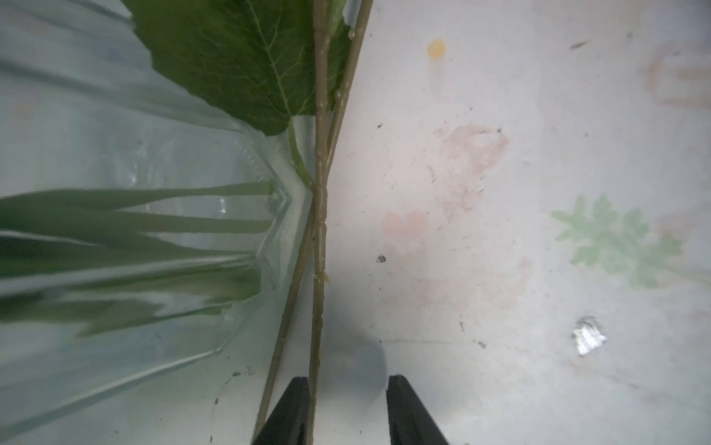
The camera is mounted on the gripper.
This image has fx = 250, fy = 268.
Q: Determine whether pixel [316, 164] is positioned at a distance of less than 60 millimeters from the camera.
A: No
Q: What distance is pixel [447, 197] from the camera at?
A: 92 millimeters
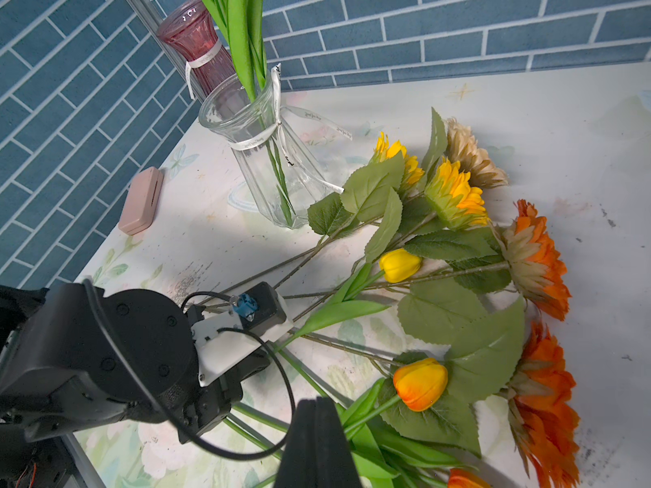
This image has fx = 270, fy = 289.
Q: Determine whether pixel [589, 138] is positioned at a distance of less than 800 millimeters from the camera.
A: Yes
Q: What distance is pixel [104, 258] from the camera at?
A: 562 millimeters
